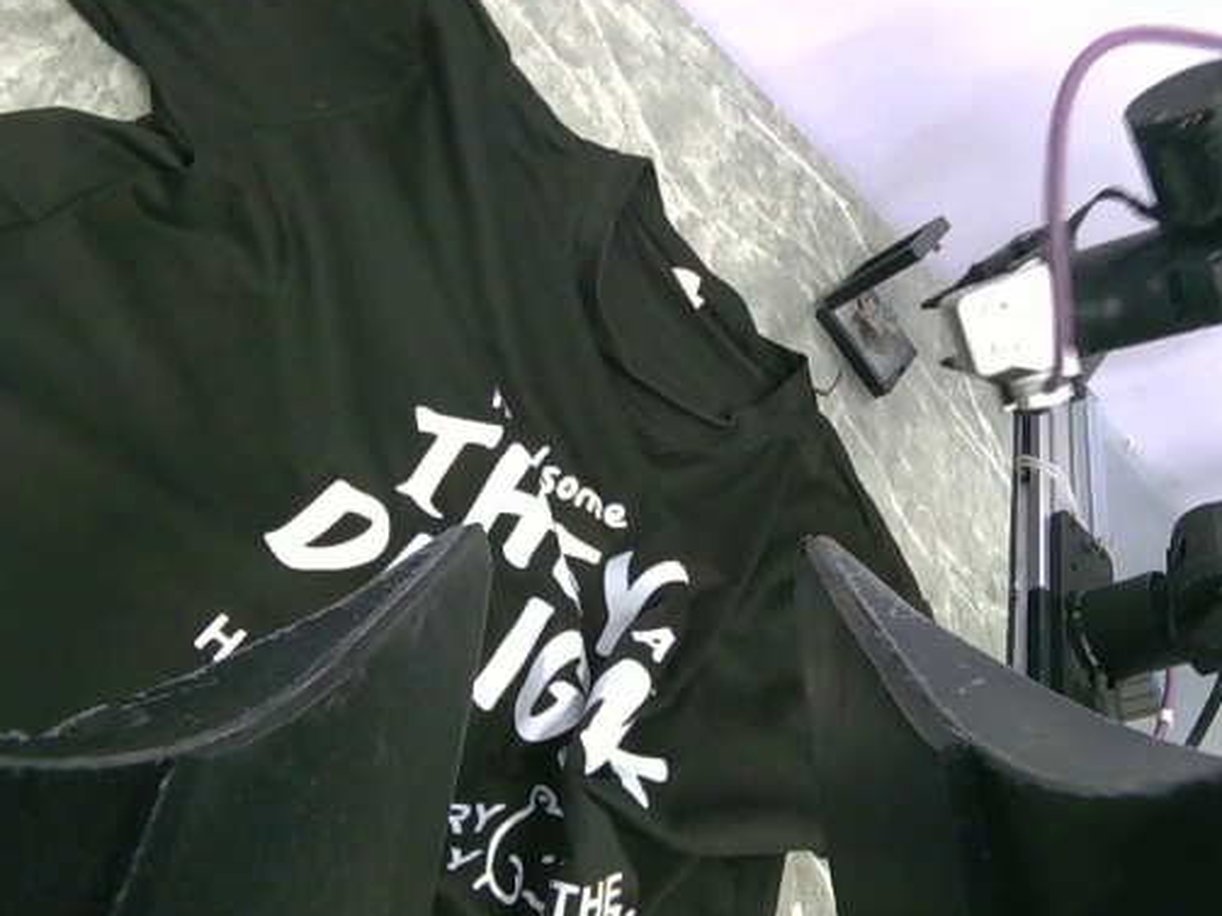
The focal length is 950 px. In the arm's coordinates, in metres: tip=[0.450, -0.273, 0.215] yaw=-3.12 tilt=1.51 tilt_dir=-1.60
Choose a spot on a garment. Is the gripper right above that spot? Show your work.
Garment: pixel (256, 336)
Spot straight below the gripper: (256, 794)
Gap right in the image ~ -0.041 m
Gap up in the image ~ 0.151 m
Image right, in the arm's axes = (cos(yaw), sin(yaw)) = (cos(-3.12), sin(-3.12)) = (-1.000, -0.022)
Image up, in the arm's axes = (-sin(yaw), cos(yaw)) = (0.022, -1.000)
Move = gap right * image right + gap up * image up = -0.041 * (-1.000, -0.022) + 0.151 * (0.022, -1.000) = (0.044, -0.150) m
Goal = tip + move = (0.450, -0.273) + (0.044, -0.150) = (0.494, -0.423) m
Length of the move = sqrt(0.044**2 + (-0.150)**2) = 0.156 m
Lined up (within 0.02 m)? 0.156 >= 0.02, so no
